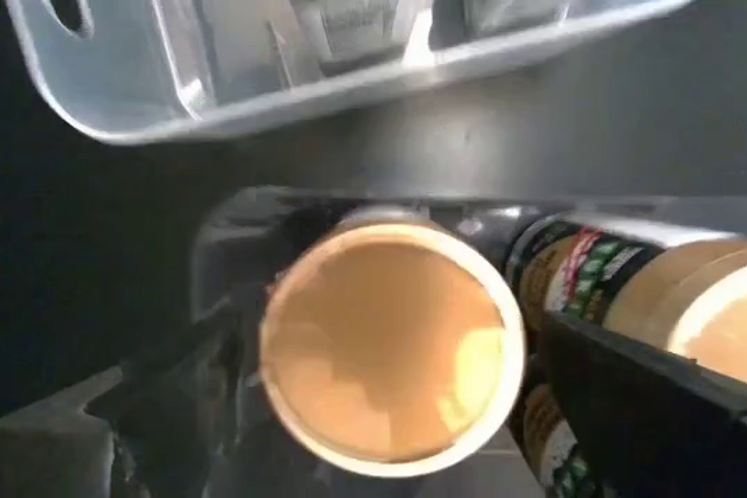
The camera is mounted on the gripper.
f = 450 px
> teleop check: sideways distance from claw to the tan-lidded jar, in mm?
left: 3 mm
> Could you estimate how far the tan-lidded jar is from the camera, in mm?
95 mm
